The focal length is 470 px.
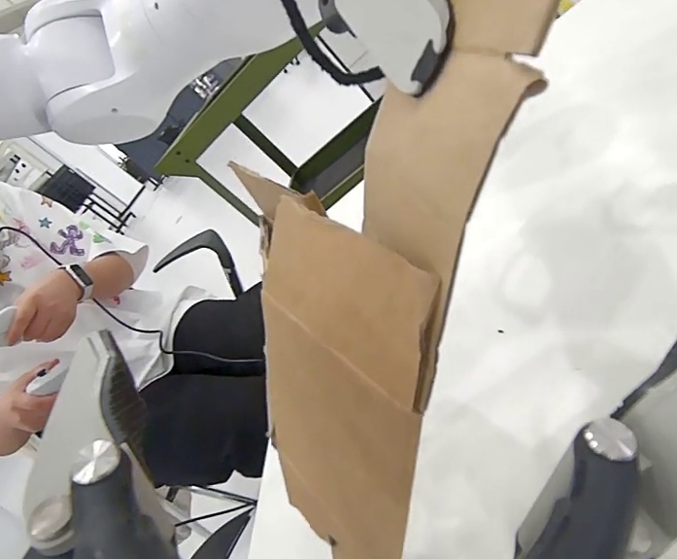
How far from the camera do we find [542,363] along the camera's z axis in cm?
27.6

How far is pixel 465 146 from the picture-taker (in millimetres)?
108

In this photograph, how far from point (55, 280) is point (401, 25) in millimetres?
776

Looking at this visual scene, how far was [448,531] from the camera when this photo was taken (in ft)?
0.846

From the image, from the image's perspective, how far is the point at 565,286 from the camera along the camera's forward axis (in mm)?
294

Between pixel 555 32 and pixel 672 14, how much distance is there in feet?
0.382

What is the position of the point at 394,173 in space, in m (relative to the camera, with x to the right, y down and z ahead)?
(0.016, -0.030, 0.130)

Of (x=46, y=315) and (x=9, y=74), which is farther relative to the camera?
(x=46, y=315)

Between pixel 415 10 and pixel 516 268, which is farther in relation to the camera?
pixel 516 268

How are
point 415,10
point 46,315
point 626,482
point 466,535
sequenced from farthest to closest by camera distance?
point 46,315 → point 466,535 → point 415,10 → point 626,482

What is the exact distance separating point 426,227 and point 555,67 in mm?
390

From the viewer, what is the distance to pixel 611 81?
35.6 cm

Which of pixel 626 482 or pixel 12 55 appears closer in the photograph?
pixel 626 482

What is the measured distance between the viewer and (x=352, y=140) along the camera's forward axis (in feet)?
3.876

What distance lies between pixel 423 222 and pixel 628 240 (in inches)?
8.81

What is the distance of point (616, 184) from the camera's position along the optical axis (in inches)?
11.98

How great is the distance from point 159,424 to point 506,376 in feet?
2.111

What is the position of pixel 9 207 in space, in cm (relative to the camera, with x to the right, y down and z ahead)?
(-55.8, -12.3, 80.9)

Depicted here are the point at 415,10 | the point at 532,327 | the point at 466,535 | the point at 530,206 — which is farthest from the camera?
the point at 530,206

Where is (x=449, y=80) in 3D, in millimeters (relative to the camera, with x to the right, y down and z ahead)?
(27, -49, 112)

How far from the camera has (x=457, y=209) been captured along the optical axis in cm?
11.1

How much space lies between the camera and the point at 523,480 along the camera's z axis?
242 mm

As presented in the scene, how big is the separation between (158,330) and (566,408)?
2.470 feet
